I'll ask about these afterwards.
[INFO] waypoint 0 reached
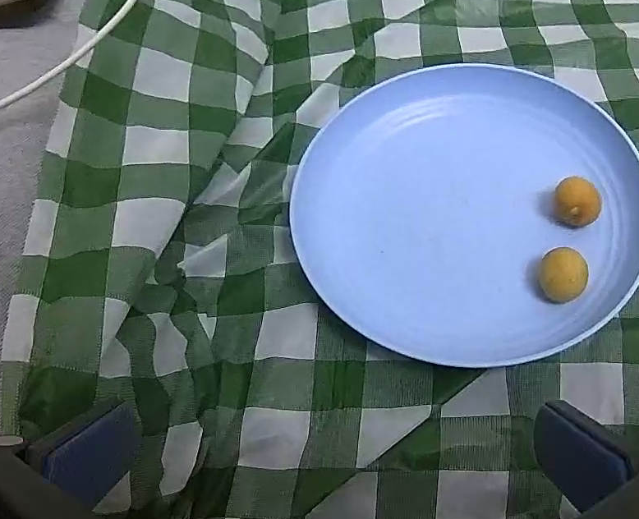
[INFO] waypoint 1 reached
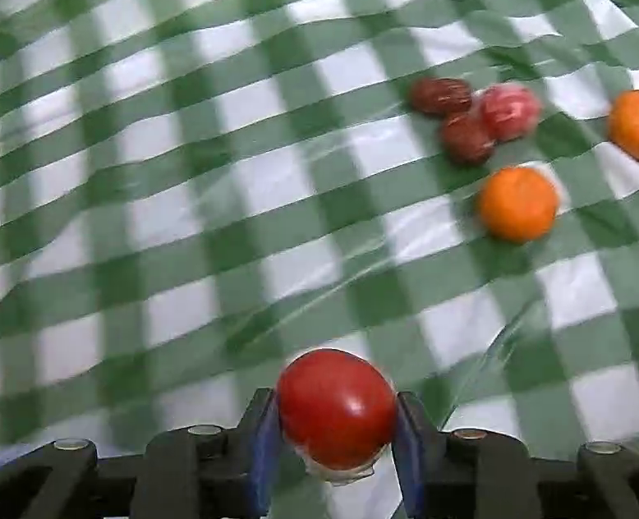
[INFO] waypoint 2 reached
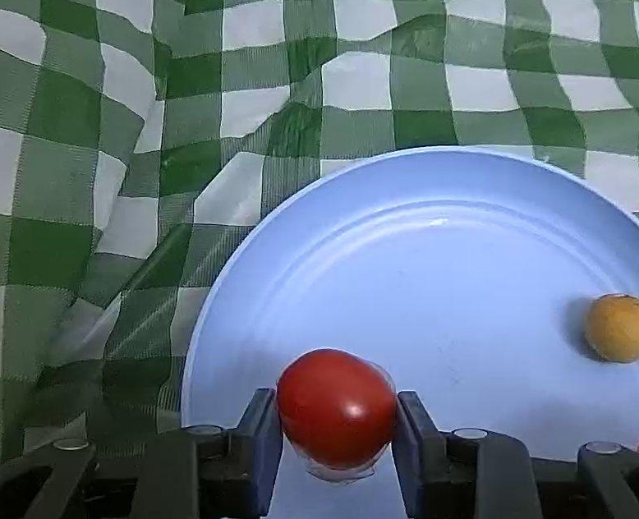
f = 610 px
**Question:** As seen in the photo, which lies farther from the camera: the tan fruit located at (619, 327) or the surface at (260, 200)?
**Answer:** The surface at (260, 200).

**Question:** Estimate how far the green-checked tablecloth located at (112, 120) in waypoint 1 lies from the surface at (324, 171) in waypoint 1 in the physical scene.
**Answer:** 5 in.

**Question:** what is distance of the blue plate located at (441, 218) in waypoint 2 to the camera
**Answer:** 9 in.

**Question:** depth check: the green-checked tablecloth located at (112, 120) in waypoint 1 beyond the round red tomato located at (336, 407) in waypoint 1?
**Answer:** Yes.

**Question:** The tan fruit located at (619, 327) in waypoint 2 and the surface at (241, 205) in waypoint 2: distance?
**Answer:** 6 in.

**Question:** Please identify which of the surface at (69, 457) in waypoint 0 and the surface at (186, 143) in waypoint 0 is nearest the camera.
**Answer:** The surface at (69, 457) in waypoint 0.

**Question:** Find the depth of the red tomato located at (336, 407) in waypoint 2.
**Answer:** 5 in.

